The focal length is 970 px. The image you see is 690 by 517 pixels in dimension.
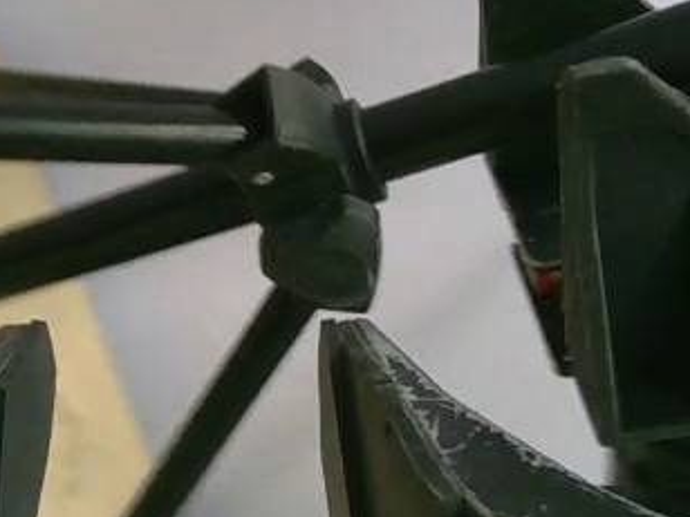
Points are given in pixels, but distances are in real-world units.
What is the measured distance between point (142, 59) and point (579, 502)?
2.009ft

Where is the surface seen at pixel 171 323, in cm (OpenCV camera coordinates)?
(-12.8, 4.7, 70.0)

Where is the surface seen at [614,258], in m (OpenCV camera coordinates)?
(0.052, 0.000, 0.194)

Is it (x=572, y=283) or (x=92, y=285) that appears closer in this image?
(x=572, y=283)

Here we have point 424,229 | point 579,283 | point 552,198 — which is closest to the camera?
point 579,283

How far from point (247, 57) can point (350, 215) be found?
1.464 ft

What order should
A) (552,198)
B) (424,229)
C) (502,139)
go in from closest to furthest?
(502,139) → (552,198) → (424,229)

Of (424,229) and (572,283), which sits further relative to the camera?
(424,229)

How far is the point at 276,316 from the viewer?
0.758ft

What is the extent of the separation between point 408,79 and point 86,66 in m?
0.225

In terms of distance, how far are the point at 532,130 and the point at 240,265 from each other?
47.5 centimetres

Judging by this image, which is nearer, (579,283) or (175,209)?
(579,283)

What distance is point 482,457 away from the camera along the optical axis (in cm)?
9.3

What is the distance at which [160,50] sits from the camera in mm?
649

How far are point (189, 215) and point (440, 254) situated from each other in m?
0.444

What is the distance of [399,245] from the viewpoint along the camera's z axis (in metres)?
0.664

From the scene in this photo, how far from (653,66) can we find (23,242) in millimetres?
158

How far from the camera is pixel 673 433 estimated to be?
20.6cm

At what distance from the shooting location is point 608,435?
206 mm

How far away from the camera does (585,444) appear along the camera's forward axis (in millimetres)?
685

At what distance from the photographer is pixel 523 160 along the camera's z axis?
269 millimetres

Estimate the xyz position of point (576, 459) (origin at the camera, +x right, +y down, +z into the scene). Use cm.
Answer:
(15.5, 13.5, 68.9)

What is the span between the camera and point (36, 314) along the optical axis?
587 millimetres
